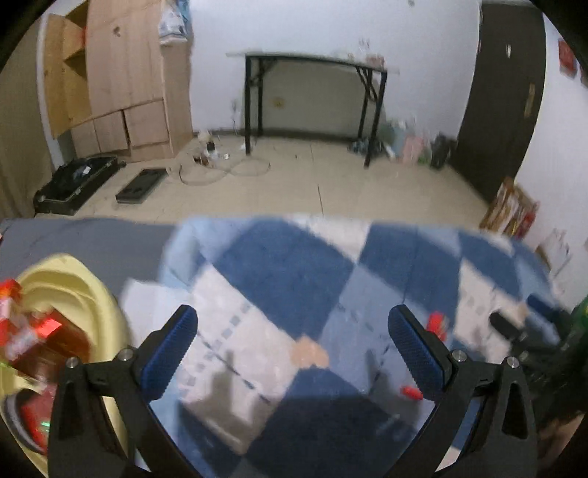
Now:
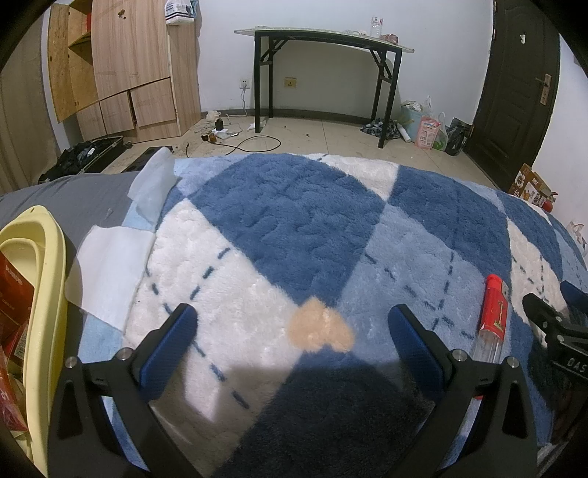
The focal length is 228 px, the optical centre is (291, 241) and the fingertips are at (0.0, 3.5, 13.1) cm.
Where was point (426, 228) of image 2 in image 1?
[385, 280]
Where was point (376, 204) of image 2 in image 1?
[348, 267]
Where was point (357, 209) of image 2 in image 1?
[334, 271]
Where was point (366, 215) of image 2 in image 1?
[341, 275]
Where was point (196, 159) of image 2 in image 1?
[210, 221]
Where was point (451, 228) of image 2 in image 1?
[405, 278]
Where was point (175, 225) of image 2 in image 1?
[205, 286]
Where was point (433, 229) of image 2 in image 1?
[390, 281]
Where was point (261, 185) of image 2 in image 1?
[265, 254]
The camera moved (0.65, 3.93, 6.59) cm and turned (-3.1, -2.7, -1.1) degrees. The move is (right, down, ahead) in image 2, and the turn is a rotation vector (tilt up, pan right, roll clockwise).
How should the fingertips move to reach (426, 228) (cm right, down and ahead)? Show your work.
In image 1: (385, 280)
Lens distortion: too large to triangulate
Depth ≈ 14.0 cm
Right of the camera ≈ 9.5 cm
Down from the camera ≈ -1.0 cm
Offset = (right, down, depth) - fingertips = (9.5, -1.0, 14.0) - (0.0, 3.5, 13.1) = (9.5, -4.5, 0.9) cm
Is that point where the fingertips would close? no
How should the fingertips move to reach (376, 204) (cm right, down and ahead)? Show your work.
In image 1: (348, 267)
Lens distortion: small
Without the rotation = (348, 267) rotated by (3.1, 2.7, 1.1) degrees = (359, 256)
Parallax in y = 256 - 204 = 52 px
Pixels from centre = 256 - 241 = 15 px
Depth = (focal length * move down - pixels from centre * move ahead) / parallax = (228 * 3.93 - 15 * 6.59) / 52 = (896.04 - 98.85) / 52 = 797.19 / 52 = 15.3 cm
Right of the camera ≈ 6.0 cm
Down from the camera ≈ -2.6 cm
Offset = (right, down, depth) - fingertips = (6.0, -2.6, 15.3) - (0.0, 3.5, 13.1) = (6.0, -6.1, 2.2) cm
Is that point where the fingertips would close? no
